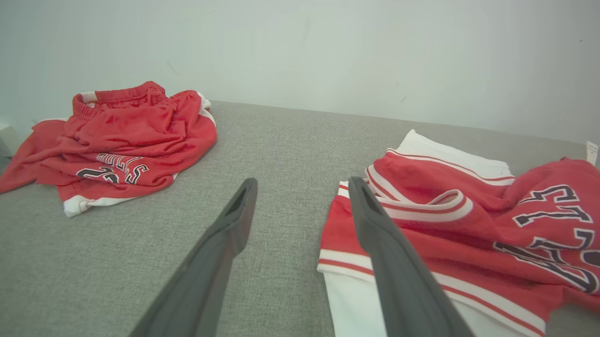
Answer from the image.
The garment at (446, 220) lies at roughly 17.5 centimeters from the camera.
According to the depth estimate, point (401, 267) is 6.4 centimeters from the camera.
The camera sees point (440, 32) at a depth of 48.2 centimeters.
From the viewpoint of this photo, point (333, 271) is 16.3 centimeters away.
